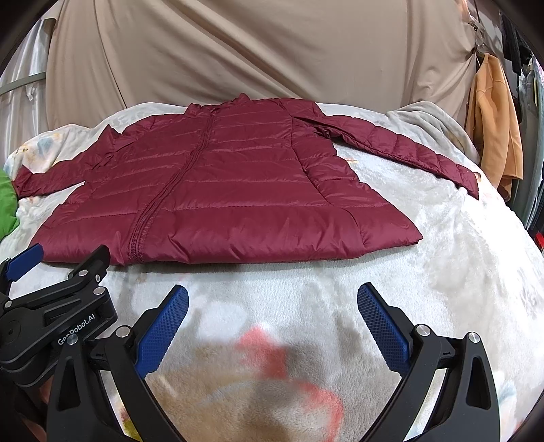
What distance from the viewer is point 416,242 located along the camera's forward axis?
0.20 metres

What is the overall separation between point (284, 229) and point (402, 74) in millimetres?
739

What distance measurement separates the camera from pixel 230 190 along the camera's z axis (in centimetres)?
24.9

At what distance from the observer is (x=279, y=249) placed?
183mm

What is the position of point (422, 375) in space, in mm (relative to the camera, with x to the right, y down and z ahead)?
(47, 46, 41)

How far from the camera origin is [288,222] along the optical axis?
19.8cm

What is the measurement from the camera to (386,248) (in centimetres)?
19.5

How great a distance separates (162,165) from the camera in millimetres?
330

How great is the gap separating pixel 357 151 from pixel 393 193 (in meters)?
0.16

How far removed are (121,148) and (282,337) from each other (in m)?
0.57

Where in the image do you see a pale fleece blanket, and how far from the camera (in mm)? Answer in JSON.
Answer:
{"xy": [442, 272], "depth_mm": 183}

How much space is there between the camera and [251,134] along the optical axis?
1.412 feet

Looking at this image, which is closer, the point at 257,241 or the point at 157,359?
the point at 157,359

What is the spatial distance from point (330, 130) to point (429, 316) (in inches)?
16.72

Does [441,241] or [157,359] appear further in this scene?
[441,241]

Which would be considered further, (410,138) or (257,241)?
(410,138)

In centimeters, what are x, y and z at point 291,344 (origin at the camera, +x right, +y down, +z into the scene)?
(1.5, 9.1, 14.7)

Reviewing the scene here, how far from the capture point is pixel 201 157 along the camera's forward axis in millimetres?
358
